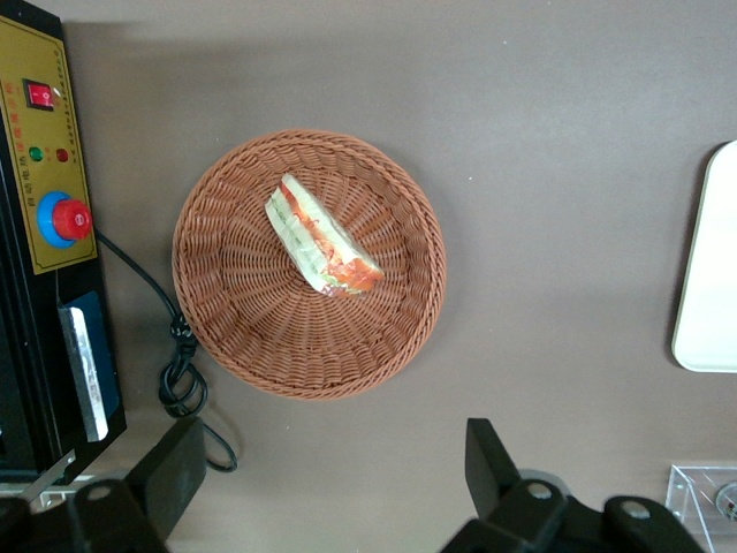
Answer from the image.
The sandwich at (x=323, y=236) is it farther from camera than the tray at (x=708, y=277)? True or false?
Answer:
False.
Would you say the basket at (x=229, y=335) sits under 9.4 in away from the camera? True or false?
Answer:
False.
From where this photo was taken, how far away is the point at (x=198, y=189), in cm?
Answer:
45.6 cm.
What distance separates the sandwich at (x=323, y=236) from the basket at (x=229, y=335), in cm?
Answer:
18.9 cm.
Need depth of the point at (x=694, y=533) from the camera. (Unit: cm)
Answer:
59.5 cm.
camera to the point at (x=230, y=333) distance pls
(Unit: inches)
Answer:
20.5 in.
